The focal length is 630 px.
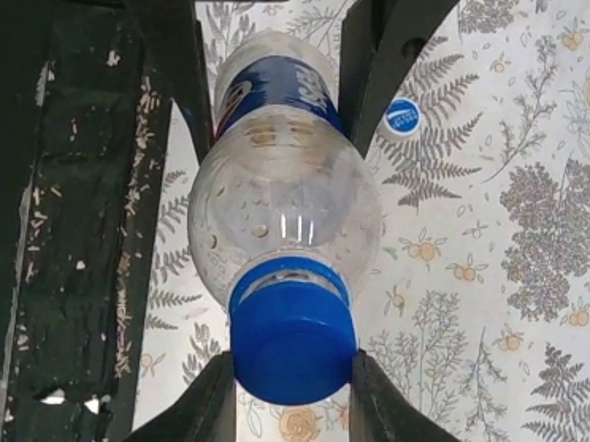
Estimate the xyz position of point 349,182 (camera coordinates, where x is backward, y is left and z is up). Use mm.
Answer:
(-190, -17, 11)

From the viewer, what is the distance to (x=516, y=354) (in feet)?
1.496

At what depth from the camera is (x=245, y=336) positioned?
0.139m

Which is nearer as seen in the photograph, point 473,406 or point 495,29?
point 473,406

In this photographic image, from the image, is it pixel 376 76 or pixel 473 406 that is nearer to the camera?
pixel 376 76

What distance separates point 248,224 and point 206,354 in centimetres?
26.9

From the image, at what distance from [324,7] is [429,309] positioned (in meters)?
0.239

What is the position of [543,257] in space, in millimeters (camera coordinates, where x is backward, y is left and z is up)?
(-471, -189, -28)

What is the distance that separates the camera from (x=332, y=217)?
182 mm

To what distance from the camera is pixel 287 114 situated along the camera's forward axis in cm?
21.5

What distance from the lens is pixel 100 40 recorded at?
1.518 ft

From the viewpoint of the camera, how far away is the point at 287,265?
0.502 feet

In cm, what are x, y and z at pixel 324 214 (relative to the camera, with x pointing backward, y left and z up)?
(-18.1, -0.8, 0.2)

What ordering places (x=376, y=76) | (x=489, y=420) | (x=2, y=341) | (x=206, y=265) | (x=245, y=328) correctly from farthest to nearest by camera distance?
(x=489, y=420)
(x=2, y=341)
(x=376, y=76)
(x=206, y=265)
(x=245, y=328)

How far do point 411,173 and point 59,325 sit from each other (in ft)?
0.902

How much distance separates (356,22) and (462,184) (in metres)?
0.253

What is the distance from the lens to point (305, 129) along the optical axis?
20.6 cm

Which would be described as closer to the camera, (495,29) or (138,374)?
(138,374)

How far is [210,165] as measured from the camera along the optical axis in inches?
7.90

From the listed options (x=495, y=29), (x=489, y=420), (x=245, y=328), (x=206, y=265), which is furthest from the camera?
(x=495, y=29)

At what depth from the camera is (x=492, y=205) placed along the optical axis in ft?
1.552

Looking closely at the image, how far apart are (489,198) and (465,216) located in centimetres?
2.4

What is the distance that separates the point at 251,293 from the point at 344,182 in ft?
0.186
